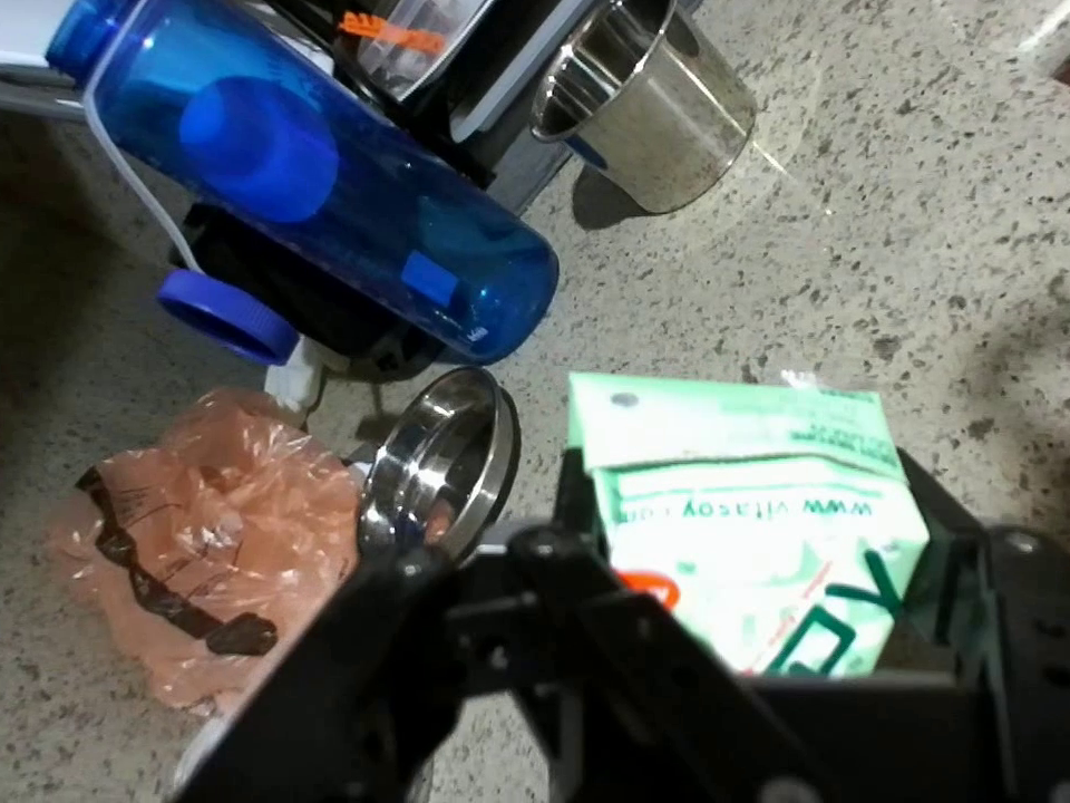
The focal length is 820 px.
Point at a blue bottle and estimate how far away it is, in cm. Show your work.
Location: (220, 107)
Edge pixels: (263, 233), (348, 92)
Size in the image = sqrt((348 - 263)**2 + (233 - 92)**2) = 165 px
Physical size ~ 8.4 cm
Depth = focal length * physical size / size in the image = 820 * 8.4 / 165 = 41.7 cm
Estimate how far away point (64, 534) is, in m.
0.49
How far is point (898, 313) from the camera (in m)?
0.29
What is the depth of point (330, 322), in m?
0.53
